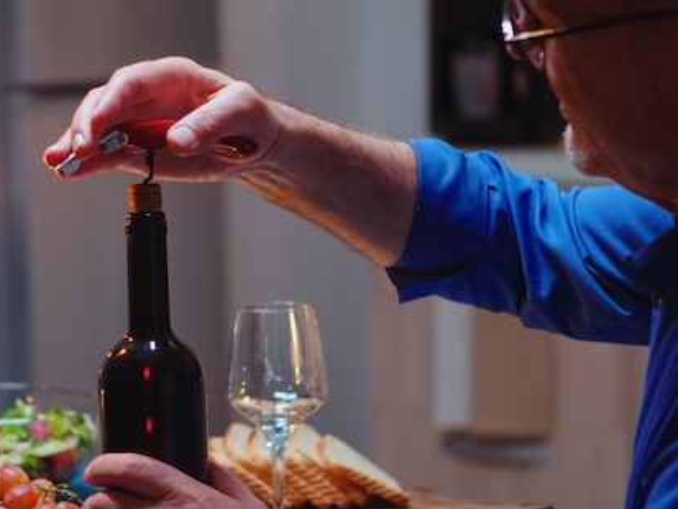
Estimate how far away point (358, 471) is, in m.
1.582
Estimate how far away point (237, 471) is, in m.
1.589
